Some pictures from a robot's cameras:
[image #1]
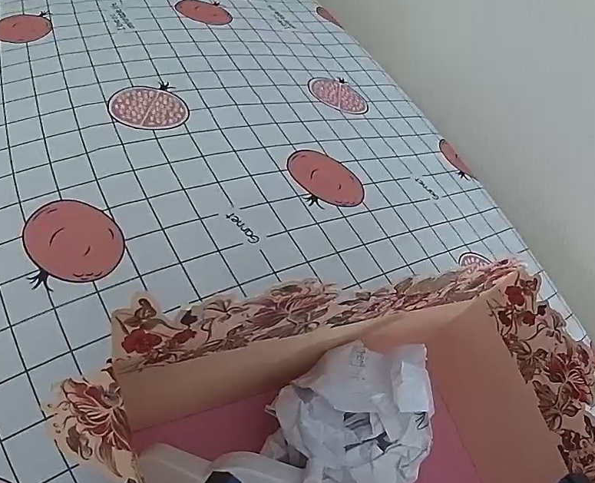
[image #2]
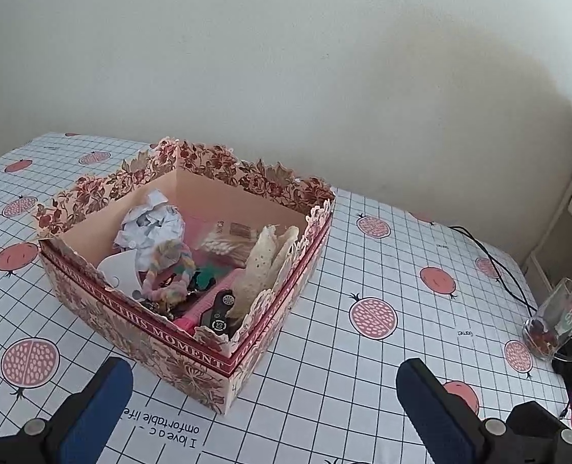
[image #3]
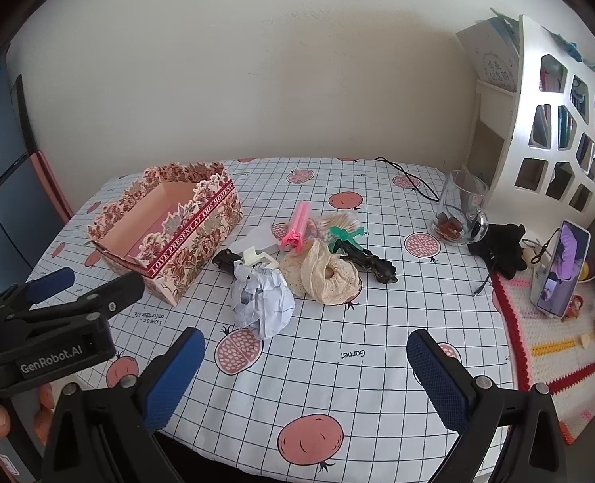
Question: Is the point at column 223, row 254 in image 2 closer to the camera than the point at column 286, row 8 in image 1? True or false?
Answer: true

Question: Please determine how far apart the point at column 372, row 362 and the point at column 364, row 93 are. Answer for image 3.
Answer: 24.8 in

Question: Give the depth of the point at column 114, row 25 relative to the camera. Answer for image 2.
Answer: 22.1 in

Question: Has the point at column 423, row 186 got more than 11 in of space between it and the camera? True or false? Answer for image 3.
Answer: true

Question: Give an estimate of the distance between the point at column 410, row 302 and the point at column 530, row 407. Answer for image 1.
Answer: 4.3 in

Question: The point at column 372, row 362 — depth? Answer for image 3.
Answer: 10.2 in

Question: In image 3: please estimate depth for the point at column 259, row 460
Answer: 7.1 in

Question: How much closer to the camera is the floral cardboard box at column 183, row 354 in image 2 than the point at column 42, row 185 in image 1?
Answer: 4.1 in

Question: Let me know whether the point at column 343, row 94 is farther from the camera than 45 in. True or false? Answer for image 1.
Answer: false

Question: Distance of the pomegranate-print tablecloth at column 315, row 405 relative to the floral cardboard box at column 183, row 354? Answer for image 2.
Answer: 5.4 in

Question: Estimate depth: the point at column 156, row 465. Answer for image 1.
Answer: 7.7 in

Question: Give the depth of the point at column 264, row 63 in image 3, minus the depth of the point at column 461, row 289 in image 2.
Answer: 3.2 in

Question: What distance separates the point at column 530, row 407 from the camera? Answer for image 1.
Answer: 9.8 in

